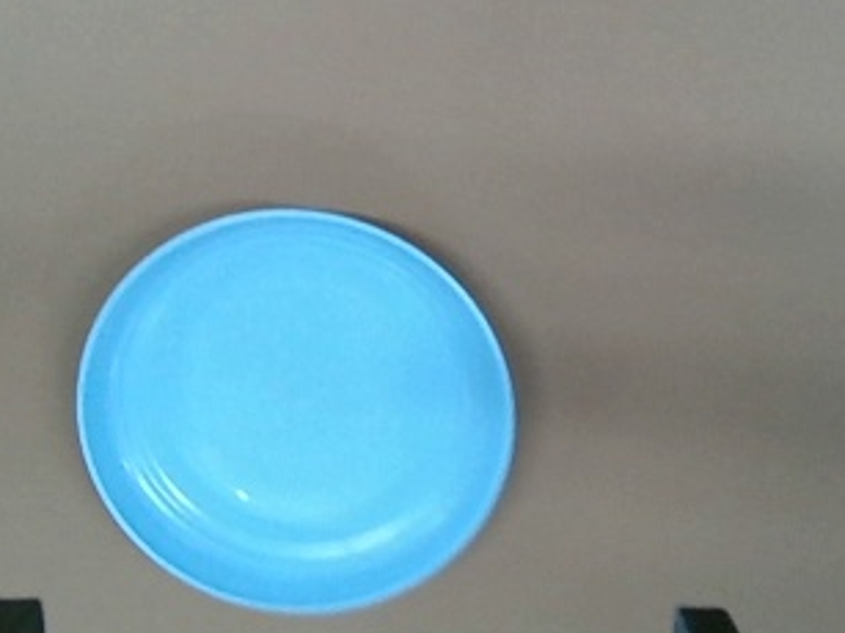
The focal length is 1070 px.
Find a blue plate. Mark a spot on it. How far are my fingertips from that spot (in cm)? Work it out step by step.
Where the fingertips would meet: pixel (368, 626), depth ≈ 16.4 cm
Blue plate: pixel (295, 386), depth ≈ 49.8 cm
Forward = object depth - fingertip depth = 49.8 - 16.4 = 33.4 cm
Right of the fingertips ≈ -5.6 cm
Down from the fingertips ≈ 1.0 cm
Total distance = √(forward² + right² + down²) = √(33.4² + (-5.6)² + 1.0²) = 33.9 cm
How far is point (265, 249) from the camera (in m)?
0.48
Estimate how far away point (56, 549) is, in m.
0.53
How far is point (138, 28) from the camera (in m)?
0.46
